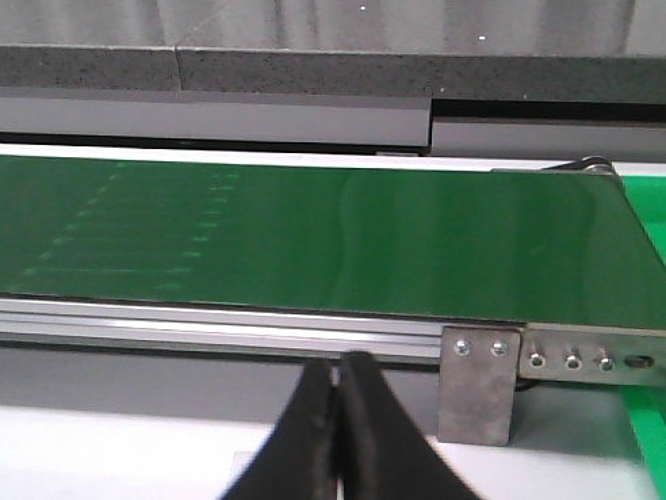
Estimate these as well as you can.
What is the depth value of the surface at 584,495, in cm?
It's about 29.4cm away.
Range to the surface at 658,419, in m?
Approximately 0.287m.
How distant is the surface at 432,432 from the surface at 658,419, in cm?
It comes to 10.0cm.
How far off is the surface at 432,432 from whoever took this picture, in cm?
Close to 32.6cm.
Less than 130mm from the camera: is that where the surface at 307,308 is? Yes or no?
No.
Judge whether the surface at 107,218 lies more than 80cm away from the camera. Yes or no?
No.
